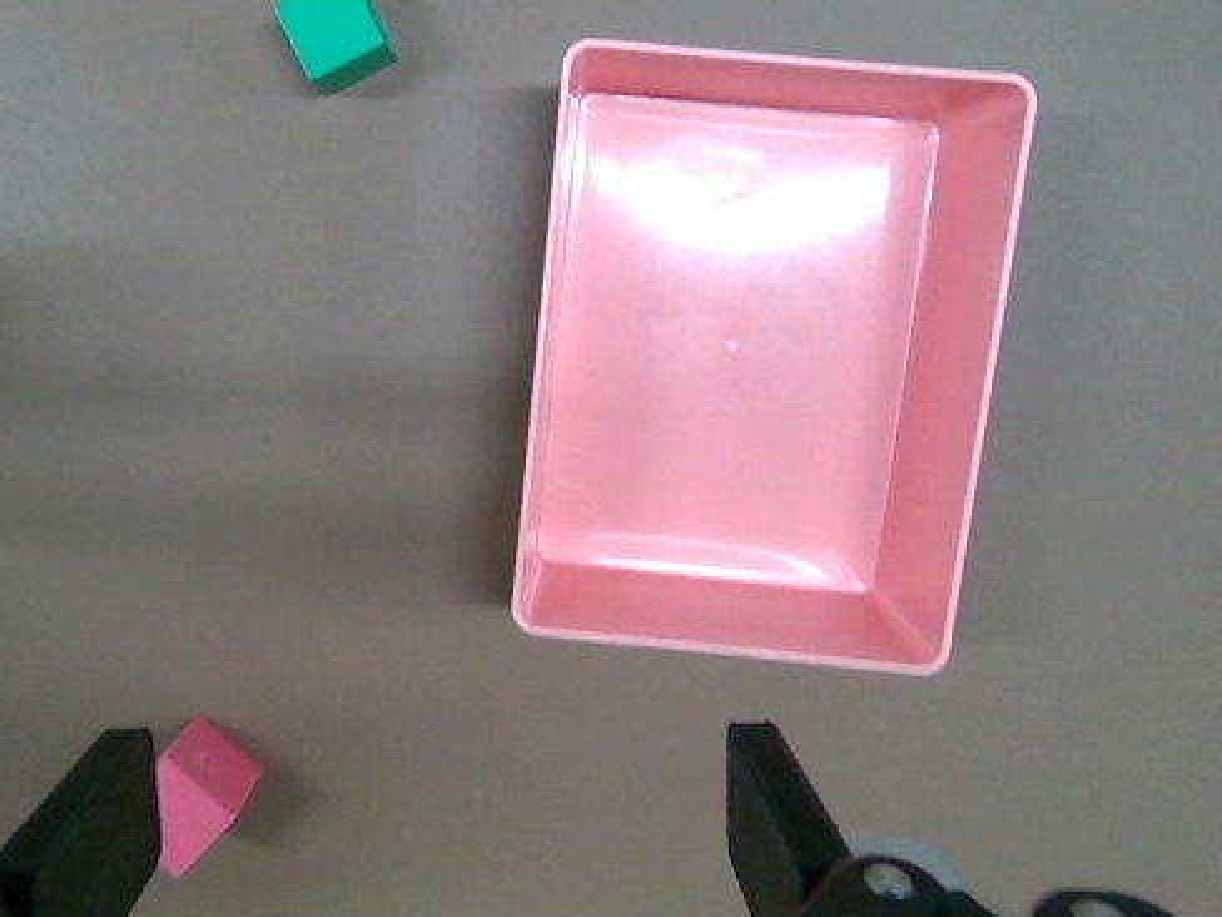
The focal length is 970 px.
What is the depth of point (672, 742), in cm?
65.9
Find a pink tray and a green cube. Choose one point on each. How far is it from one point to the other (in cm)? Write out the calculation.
Pink tray: pixel (782, 241), depth ~ 60.1 cm
Green cube: pixel (331, 23), depth ~ 55.2 cm
Difference in the image plane ~ 29.5 cm
Depth difference = 60.1 - 55.2 = 4.9 cm
Total distance = sqrt(difference in the image plane**2 + depth difference**2) = sqrt(29.5**2 + 4.9**2) = 29.9 cm
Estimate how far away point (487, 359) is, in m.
0.625
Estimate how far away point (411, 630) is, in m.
0.659
